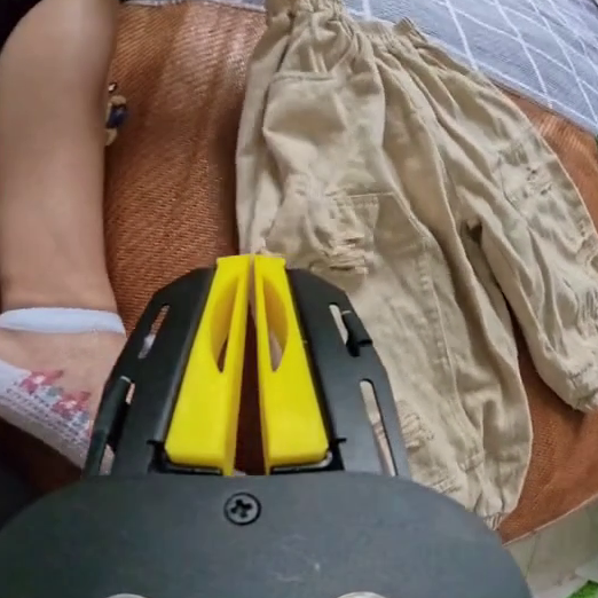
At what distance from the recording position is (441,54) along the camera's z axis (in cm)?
35.4

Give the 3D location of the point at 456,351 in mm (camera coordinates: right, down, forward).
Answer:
(145, 49, 279)

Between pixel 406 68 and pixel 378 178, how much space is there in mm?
214

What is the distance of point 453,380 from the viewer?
271 mm

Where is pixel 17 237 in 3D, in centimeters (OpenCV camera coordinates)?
(-20.1, -4.0, 17.3)

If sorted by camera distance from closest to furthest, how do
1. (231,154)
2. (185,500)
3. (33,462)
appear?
(185,500) → (33,462) → (231,154)

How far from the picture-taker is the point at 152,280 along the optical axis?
0.243m

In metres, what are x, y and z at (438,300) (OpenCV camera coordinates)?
(0.126, 0.003, 0.280)

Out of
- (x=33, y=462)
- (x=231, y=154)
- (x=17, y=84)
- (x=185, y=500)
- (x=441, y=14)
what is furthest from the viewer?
(x=441, y=14)

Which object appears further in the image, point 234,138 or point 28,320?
point 234,138

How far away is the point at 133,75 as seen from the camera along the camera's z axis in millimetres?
265

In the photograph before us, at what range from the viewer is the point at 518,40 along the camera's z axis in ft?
1.482

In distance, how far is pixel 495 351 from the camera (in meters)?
0.278

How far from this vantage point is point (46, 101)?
162mm

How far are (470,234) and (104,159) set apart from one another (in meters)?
0.361

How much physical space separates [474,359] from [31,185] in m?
0.400

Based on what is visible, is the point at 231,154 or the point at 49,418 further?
the point at 231,154

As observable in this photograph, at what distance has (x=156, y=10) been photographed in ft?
0.914

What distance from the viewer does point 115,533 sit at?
0.135 ft

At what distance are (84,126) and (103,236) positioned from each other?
0.094 meters

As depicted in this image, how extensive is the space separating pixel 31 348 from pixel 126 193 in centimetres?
15.7

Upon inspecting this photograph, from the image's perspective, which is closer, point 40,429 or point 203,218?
point 40,429

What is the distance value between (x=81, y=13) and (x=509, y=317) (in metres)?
0.490
